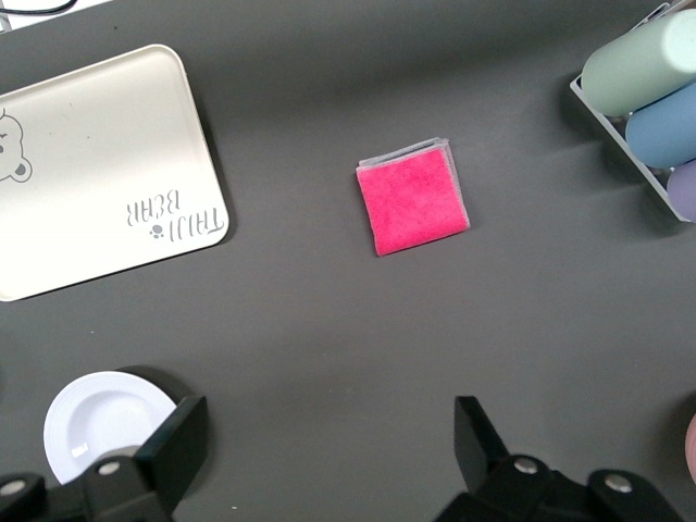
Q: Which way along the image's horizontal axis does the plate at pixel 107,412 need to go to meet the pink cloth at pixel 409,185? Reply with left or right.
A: Right
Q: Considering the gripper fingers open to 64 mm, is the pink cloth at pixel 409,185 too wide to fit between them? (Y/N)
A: Y
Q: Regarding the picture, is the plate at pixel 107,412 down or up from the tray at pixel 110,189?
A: Down
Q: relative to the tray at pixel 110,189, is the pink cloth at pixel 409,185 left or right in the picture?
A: Right
